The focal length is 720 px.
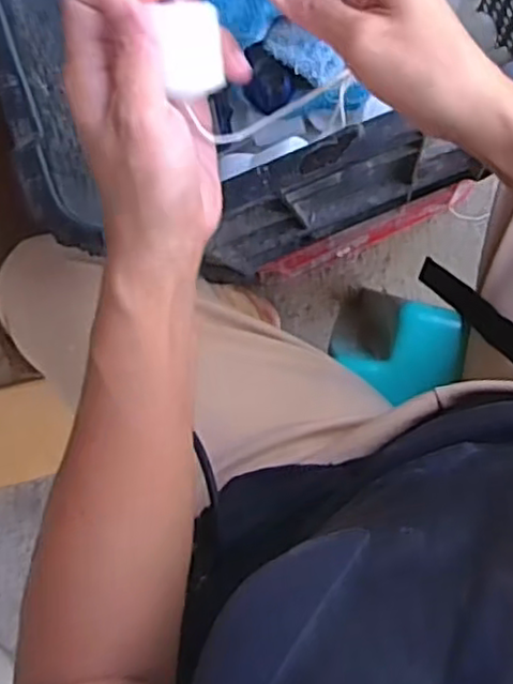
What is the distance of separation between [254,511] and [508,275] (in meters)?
0.255

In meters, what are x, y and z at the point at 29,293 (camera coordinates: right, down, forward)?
(-0.181, -0.044, 0.616)

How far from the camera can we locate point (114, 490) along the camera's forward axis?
36.2cm

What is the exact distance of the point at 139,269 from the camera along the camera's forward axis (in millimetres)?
325

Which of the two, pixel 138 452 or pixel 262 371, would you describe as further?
pixel 262 371

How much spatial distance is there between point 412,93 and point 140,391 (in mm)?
183

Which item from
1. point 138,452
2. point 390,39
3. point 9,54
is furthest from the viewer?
point 9,54

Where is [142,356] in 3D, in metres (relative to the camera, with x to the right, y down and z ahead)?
(-0.050, 0.004, 0.345)

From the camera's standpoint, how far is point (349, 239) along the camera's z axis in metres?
0.939

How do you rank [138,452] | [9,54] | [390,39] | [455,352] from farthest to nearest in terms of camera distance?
[455,352] > [9,54] > [138,452] > [390,39]

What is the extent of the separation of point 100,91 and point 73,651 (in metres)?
0.245

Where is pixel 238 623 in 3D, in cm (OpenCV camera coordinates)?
(-0.5, 10.3, 30.3)

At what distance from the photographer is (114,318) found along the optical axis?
33.7 cm

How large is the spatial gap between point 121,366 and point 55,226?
14.3 cm

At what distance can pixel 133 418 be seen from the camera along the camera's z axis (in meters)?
0.354

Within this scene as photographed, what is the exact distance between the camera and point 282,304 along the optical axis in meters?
1.030

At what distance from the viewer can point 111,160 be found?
300 millimetres

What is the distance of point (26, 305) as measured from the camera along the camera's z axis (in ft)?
2.016

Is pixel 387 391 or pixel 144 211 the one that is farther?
pixel 387 391

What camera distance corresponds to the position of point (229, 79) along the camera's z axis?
32.4cm

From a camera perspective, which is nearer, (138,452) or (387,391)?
(138,452)

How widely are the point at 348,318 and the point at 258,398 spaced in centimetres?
42.4

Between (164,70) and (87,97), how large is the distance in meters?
0.036
